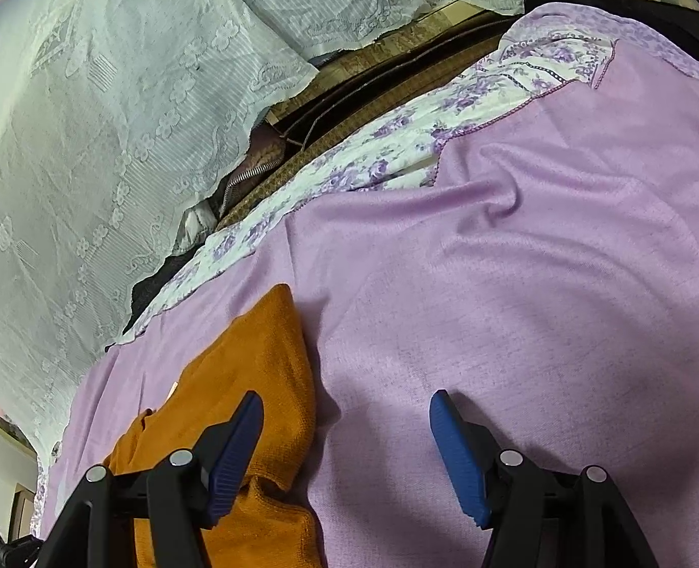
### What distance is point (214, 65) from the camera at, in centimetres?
34.6 centimetres

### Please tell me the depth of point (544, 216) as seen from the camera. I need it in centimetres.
13.3 centimetres

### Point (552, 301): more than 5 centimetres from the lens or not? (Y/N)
Y

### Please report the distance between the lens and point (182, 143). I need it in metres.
0.412 metres

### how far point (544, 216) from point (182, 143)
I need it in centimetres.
49.5 centimetres

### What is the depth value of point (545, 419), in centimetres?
8.1 centimetres

